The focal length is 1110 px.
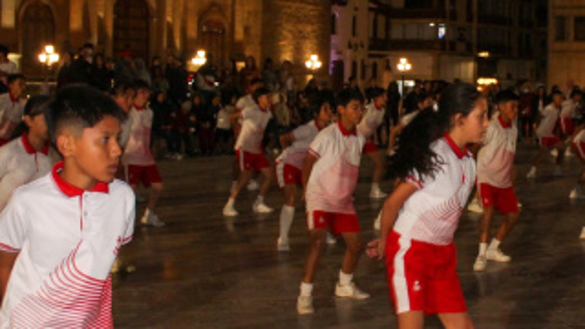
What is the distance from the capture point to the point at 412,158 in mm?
5810

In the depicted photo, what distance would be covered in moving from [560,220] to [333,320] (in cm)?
685

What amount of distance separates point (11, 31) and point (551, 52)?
110 feet

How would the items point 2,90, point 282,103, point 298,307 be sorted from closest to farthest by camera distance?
point 298,307 → point 2,90 → point 282,103

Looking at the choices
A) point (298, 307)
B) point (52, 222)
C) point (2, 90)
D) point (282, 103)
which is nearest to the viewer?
point (52, 222)

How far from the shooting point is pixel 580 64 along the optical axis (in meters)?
61.6

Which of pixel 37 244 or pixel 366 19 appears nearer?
pixel 37 244

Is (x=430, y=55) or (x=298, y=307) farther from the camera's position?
(x=430, y=55)

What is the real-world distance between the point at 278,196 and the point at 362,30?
152 feet

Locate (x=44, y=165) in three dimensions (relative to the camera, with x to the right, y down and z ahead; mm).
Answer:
(-1666, 1, 7856)

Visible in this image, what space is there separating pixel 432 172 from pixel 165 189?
41.3ft

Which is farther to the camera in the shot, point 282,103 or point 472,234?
point 282,103

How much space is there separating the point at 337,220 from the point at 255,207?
614 centimetres

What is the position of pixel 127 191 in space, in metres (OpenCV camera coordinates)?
(-0.58, 0.09, 4.07)

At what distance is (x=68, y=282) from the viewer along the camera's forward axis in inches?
155

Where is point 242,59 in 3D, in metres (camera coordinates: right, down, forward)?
(-2.07, -4.41, 47.16)

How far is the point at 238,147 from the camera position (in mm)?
14158

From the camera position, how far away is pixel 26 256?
3.96 meters

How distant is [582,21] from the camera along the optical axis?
61474 millimetres

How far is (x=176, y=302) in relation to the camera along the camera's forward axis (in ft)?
30.2

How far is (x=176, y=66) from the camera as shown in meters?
25.8

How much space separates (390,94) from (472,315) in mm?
20117

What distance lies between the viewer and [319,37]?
173 ft
